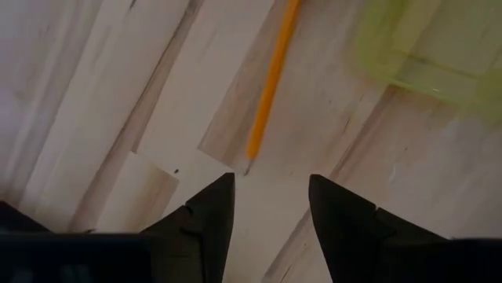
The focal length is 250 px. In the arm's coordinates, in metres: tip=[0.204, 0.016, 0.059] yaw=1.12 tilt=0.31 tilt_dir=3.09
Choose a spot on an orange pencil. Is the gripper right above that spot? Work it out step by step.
Orange pencil: at (253, 149)
Where the gripper would land: (279, 164)
Offset right in the picture: about -0.018 m
Offset up in the picture: about 0.010 m
Picture right, in the arm's axes = (cos(yaw), sin(yaw)) = (cos(1.12), sin(1.12)) = (0.436, 0.900)
Picture up, in the arm's axes = (-sin(yaw), cos(yaw)) = (-0.900, 0.436)
Move = offset right * picture right + offset up * picture up = -0.018 * (0.436, 0.900) + 0.010 * (-0.900, 0.436) = (-0.017, -0.012) m
Target = tip + move = (0.204, 0.016) + (-0.017, -0.012) = (0.187, 0.004) m
Distance to move = sqrt((-0.017)^2 + (-0.012)^2) = 0.021 m
Lined up (within 0.02 m)? 0.021 >= 0.02, so no
